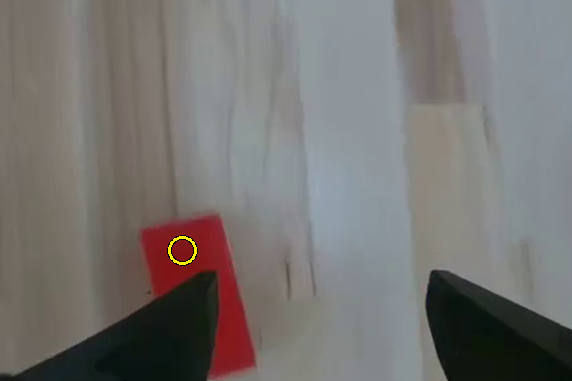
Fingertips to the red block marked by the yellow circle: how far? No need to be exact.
Measured at the fingertips, my distance to the red block marked by the yellow circle is 7 cm.
